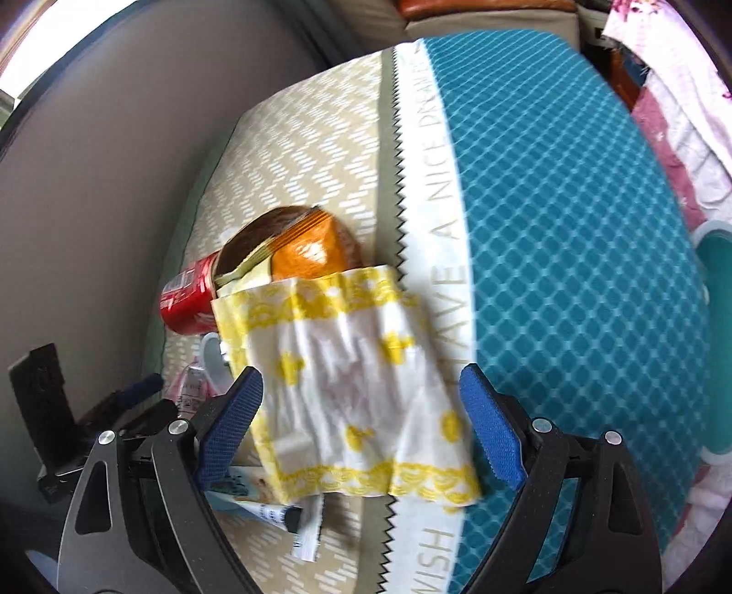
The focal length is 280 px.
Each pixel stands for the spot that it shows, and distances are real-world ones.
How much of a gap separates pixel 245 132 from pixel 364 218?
0.319m

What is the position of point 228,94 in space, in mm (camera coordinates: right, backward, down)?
(-335, -517, -507)

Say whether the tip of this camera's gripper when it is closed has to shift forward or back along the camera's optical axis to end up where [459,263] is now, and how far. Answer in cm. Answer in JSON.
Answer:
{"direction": "forward", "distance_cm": 2.9}

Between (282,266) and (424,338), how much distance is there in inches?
3.39

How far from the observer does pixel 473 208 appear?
16.4 centimetres

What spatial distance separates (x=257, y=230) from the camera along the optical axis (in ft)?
0.592

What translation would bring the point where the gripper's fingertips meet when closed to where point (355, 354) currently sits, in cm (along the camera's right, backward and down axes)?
(-0.4, -0.3, -0.8)

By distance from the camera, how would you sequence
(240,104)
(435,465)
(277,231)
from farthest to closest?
(240,104) > (277,231) > (435,465)

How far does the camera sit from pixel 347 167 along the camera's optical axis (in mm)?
227

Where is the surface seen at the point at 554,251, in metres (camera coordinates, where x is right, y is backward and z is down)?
(0.111, -0.134, -0.025)

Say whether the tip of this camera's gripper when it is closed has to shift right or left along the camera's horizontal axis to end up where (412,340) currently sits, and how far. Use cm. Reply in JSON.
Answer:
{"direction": "right", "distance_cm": 2.4}

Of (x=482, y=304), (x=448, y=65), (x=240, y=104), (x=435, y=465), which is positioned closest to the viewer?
(x=435, y=465)

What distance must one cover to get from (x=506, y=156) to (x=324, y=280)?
0.154 meters

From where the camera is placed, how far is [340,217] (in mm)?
211

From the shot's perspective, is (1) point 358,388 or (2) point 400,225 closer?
(1) point 358,388

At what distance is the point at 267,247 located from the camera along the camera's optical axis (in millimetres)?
161

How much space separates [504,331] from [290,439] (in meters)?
0.129

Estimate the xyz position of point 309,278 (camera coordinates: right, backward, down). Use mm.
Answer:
(-27, -145, -9)

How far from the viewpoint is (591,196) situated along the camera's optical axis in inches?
5.03

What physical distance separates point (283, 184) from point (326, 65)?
3.138 ft

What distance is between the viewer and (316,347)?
13.2 centimetres

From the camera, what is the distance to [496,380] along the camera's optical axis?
0.426 ft

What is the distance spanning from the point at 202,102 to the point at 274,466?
706mm

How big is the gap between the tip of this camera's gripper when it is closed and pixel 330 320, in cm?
3.0

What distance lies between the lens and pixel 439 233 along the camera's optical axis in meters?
0.170

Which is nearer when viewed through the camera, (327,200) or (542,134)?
(542,134)

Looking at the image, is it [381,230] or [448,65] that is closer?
[381,230]
